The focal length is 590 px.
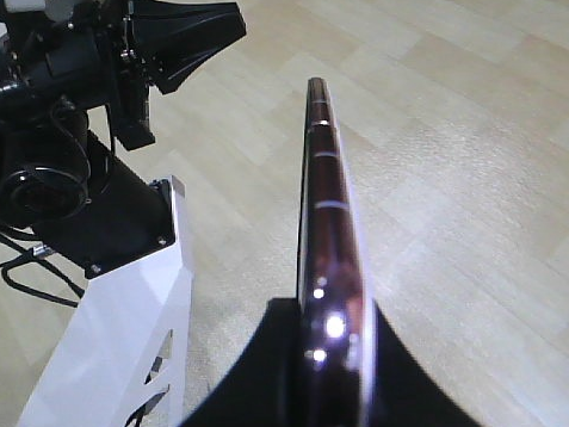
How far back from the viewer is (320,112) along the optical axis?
0.157 m

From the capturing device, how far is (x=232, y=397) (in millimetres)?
83

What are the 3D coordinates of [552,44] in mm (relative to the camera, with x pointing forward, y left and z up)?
(1467, -684, 431)

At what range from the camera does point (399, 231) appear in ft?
3.399

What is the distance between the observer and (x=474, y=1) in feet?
5.447

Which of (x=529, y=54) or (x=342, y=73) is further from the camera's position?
(x=342, y=73)

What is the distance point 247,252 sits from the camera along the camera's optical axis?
1049 mm

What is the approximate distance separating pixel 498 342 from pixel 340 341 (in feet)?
3.246

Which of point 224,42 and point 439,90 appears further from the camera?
point 439,90

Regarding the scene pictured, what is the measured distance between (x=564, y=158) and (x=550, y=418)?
0.617m

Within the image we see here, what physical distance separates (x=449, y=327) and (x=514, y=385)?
137mm

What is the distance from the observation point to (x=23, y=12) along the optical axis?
0.364 m

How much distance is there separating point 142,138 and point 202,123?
1.422 meters

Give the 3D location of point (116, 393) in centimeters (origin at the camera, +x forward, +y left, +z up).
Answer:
(55.8, 15.2, -16.3)

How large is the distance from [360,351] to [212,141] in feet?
5.517

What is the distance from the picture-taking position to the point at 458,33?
161.3cm

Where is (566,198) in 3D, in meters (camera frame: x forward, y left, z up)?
(1.235, -0.600, 0.032)

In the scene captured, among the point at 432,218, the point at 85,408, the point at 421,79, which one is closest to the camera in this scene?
the point at 85,408

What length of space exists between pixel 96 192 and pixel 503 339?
2.551 ft

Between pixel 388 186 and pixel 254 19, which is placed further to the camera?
pixel 254 19

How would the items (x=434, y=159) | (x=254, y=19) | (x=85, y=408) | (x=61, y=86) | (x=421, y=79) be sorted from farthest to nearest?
(x=254, y=19) > (x=421, y=79) > (x=434, y=159) > (x=85, y=408) > (x=61, y=86)

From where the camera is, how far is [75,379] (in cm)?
58.4

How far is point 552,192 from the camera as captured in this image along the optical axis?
1254 millimetres
